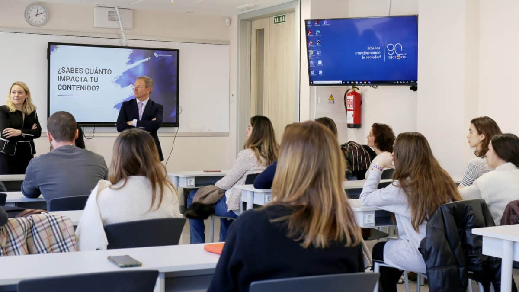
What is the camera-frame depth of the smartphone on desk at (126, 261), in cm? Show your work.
Edges: (107, 257), (141, 264)
Physical size across the view ≈ 11.9 cm
Size in pixels = √((141 - 107)² + (264 - 257)²) = 35 px
Focal length ≈ 620 px
Depth = focal length × physical size / size in pixels = 620 × 11.9 / 35 = 210.8 cm
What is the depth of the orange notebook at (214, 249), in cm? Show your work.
Edges: (203, 248), (223, 248)
Physical size across the view ≈ 7.6 cm
Size in pixels = 223 - 203 = 20 px
Depth = focal length × physical size / size in pixels = 620 × 7.6 / 20 = 235.6 cm
